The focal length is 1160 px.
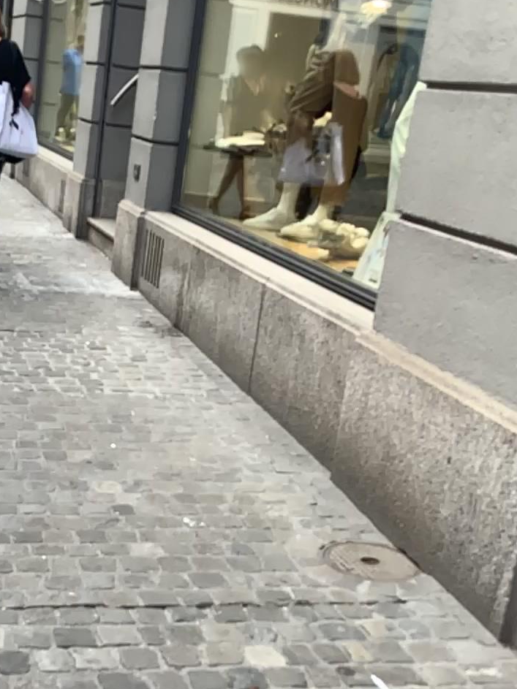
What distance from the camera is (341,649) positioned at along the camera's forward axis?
9.33ft

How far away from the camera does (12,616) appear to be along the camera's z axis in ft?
9.13

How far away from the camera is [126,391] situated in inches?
189

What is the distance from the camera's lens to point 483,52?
3407 millimetres

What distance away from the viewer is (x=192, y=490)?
3813 millimetres

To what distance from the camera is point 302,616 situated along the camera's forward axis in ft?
9.87

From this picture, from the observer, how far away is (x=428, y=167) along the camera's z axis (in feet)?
12.1

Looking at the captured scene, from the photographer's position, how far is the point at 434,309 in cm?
358

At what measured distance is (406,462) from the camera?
357 centimetres
